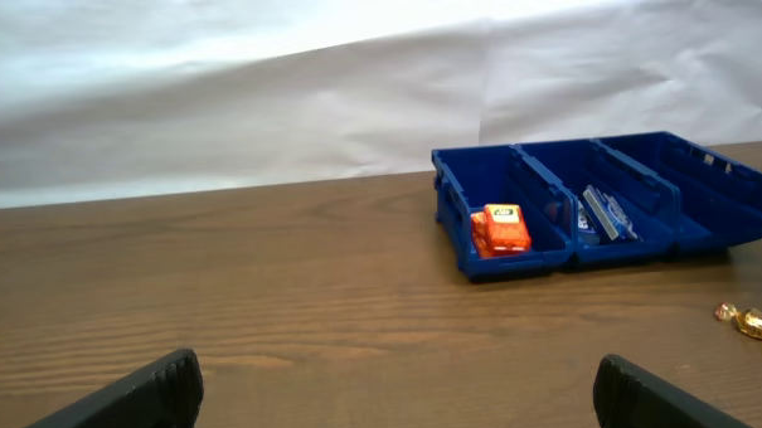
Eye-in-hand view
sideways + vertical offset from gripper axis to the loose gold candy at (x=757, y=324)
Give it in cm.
27.8 cm to the right, then 13.7 cm down

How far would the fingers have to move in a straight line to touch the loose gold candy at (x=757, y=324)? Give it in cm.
36.9 cm

